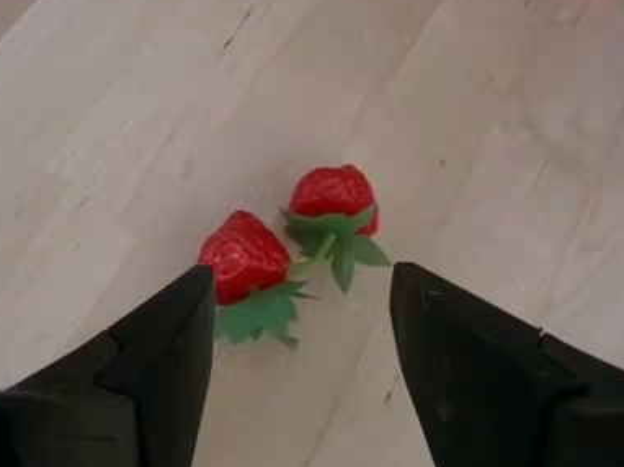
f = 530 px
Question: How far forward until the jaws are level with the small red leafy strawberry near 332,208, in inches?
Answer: 2.8

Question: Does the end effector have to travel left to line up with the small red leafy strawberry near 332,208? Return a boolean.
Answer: false

